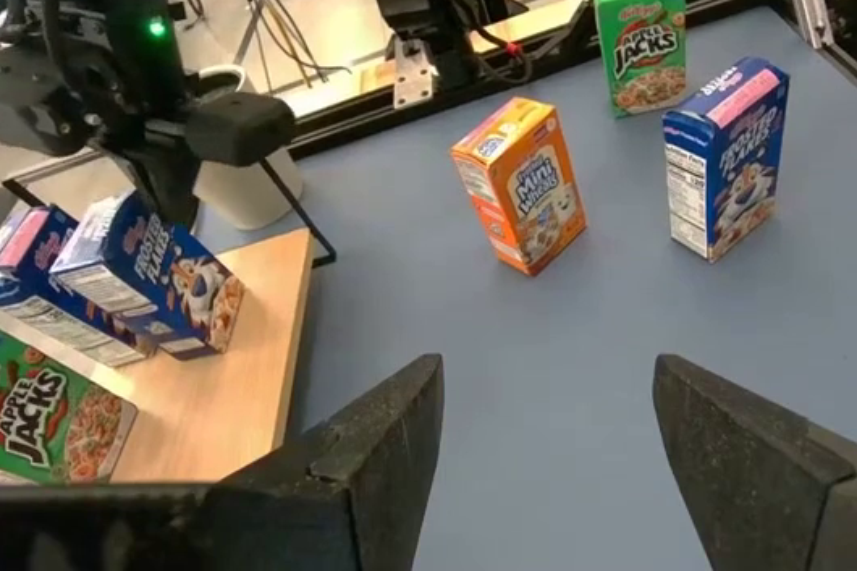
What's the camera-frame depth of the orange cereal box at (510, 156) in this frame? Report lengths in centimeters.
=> 36.0 centimeters
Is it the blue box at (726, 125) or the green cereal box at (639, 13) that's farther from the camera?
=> the green cereal box
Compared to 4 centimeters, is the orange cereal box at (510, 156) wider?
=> yep
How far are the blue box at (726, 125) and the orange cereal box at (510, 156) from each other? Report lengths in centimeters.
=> 13.8 centimeters
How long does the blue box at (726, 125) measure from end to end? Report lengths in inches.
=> 5.2 inches
